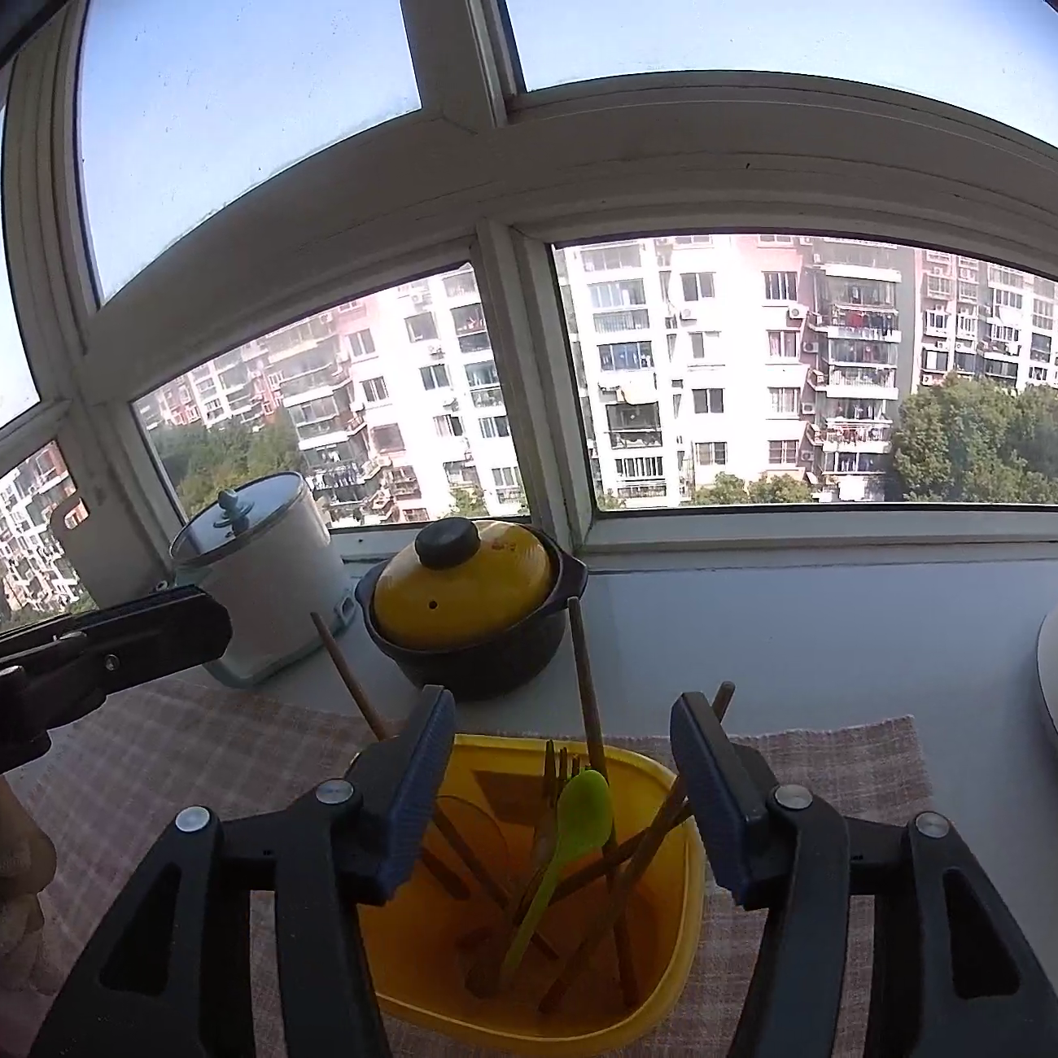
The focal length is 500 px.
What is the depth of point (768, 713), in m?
0.330
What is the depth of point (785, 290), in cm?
36.3
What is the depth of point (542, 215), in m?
0.319
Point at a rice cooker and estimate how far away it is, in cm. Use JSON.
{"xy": [260, 548], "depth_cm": 39.8}
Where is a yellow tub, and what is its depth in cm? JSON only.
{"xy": [419, 968], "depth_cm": 17.9}
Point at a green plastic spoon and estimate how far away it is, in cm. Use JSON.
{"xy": [586, 798], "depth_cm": 15.6}
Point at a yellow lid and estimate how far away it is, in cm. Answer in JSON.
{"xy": [469, 578], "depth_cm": 36.0}
